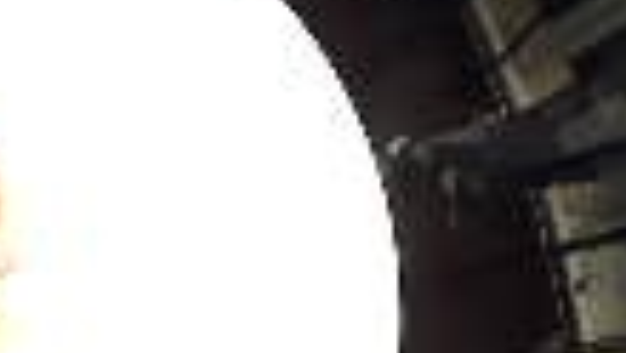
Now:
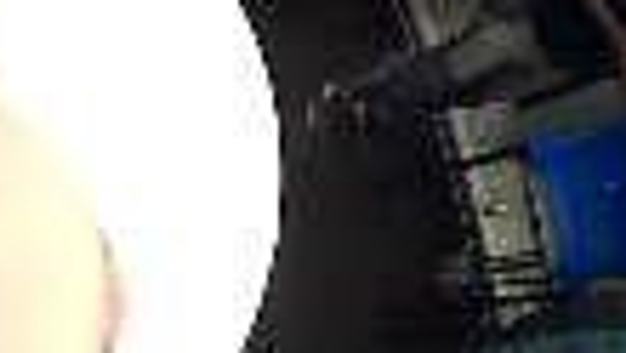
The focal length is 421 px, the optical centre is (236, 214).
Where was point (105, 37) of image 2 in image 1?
[176, 142]
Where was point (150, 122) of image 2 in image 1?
[237, 266]
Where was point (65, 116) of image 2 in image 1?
[119, 263]
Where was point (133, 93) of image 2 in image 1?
[214, 225]
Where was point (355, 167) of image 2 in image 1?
[448, 247]
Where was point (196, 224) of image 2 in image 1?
out of view
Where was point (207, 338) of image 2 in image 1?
out of view
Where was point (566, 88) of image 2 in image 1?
out of view
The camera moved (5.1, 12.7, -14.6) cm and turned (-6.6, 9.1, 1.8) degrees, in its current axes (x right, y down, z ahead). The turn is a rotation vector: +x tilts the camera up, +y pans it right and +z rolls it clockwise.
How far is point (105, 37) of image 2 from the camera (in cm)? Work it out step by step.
Same point in image 1: (176, 142)
Lens distortion: too large to triangulate
Depth ≈ 53.7 cm
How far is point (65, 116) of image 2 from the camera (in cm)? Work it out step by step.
Same point in image 1: (119, 263)
Lens distortion: too large to triangulate
Depth ≈ 49.2 cm
